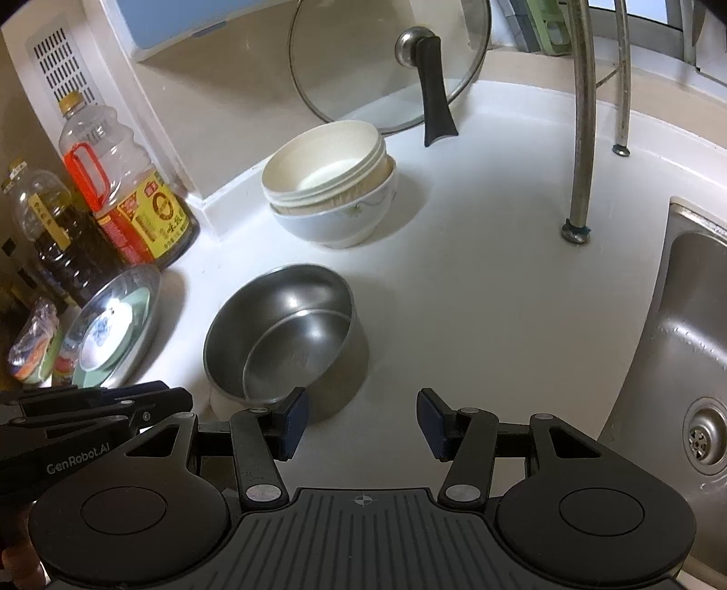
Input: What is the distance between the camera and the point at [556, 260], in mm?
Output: Approximately 256 mm
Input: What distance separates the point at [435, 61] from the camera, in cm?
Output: Approximately 34.5 cm
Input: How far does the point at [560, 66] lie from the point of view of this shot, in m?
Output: Approximately 0.345 m
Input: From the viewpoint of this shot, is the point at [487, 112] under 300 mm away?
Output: No
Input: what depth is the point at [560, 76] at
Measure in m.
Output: Approximately 0.358 m
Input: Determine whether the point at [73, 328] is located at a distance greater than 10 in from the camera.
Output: Yes
